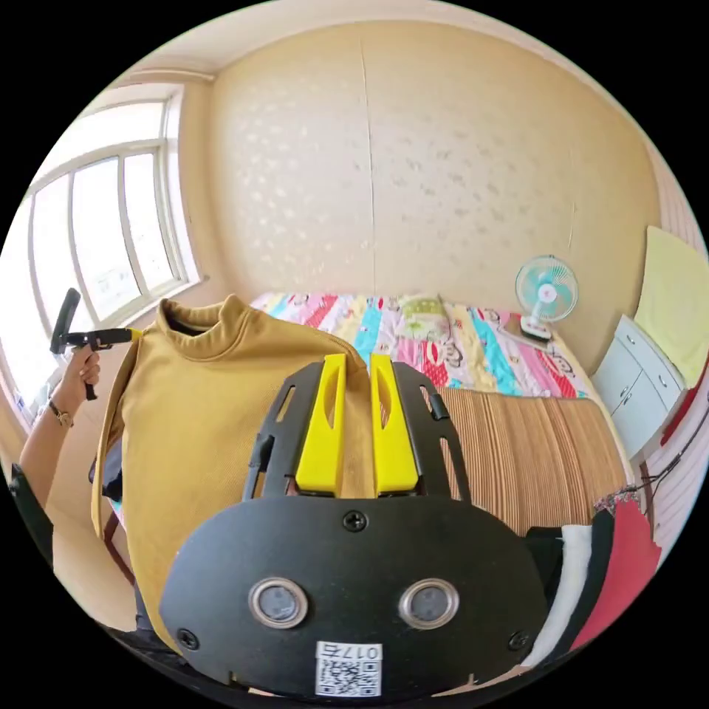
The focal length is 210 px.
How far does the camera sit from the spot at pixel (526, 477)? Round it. The scene depth at the spot at pixel (526, 477) is 0.43 meters.
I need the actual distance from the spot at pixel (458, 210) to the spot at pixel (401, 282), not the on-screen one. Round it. The segment joining the spot at pixel (458, 210) and the spot at pixel (401, 282) has a length of 0.58 meters.
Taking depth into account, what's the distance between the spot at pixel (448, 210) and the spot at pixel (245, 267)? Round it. Straight-line distance, the spot at pixel (448, 210) to the spot at pixel (245, 267): 1.53 meters.
